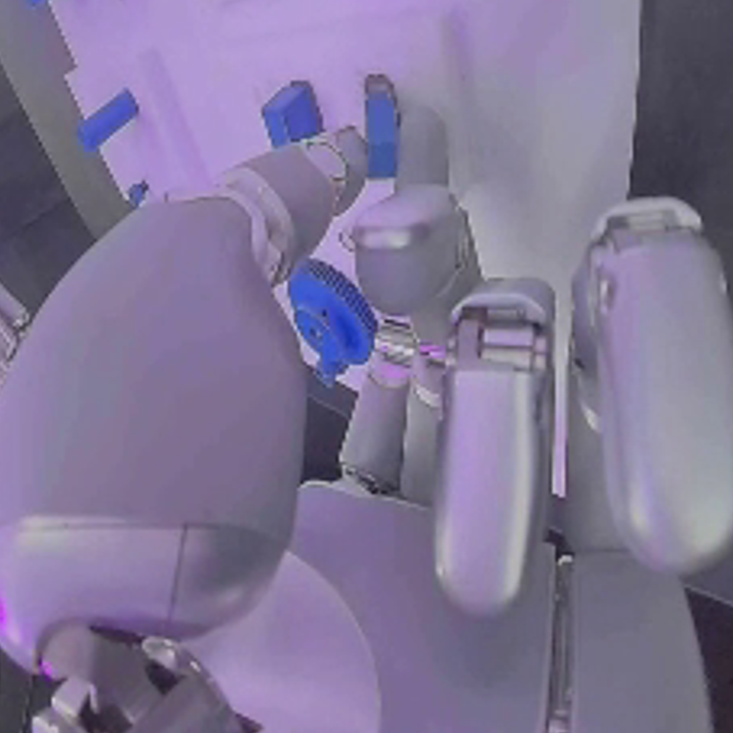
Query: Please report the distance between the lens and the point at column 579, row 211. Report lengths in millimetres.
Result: 124 mm
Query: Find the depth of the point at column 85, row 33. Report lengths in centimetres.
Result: 22.5 cm
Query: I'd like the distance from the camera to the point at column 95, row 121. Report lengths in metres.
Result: 0.206 m
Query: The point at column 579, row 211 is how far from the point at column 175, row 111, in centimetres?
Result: 21.6 cm
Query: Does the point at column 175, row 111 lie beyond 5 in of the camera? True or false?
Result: true
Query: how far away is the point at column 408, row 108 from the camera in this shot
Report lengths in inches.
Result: 4.9 in
